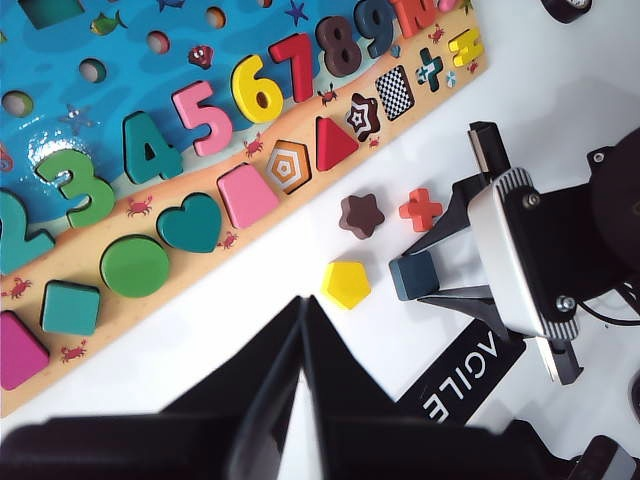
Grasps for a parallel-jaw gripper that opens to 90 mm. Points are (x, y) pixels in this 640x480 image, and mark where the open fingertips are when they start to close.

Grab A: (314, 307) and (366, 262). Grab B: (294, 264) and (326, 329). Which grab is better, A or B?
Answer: A

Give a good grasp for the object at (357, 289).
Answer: [[338, 247], [343, 324]]

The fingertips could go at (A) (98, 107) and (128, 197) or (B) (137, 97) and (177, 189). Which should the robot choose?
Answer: B

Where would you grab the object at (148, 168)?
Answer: [[137, 101], [163, 189]]

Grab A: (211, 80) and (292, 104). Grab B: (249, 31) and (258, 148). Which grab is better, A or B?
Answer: B

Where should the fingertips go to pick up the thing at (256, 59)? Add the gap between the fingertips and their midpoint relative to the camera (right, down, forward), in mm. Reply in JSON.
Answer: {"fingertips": [[223, 54], [282, 128]], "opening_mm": 56, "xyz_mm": [-46, -94, 286]}

